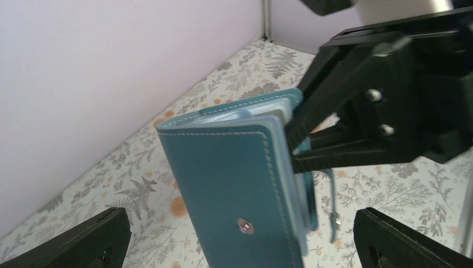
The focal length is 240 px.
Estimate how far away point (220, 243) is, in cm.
14.4
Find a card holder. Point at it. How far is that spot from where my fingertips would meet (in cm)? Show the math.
Where the fingertips would meet: at (242, 220), depth ≈ 9.5 cm
Card holder: at (227, 153), depth ≈ 11.1 cm
Forward = object depth - fingertip depth = 11.1 - 9.5 = 1.6 cm
Right of the fingertips ≈ -0.7 cm
Down from the fingertips ≈ -2.5 cm
Straight-line distance = √(forward² + right² + down²) = √(1.6² + (-0.7)² + (-2.5)²) = 3.0 cm
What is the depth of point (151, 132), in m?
0.658
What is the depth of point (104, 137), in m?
0.600
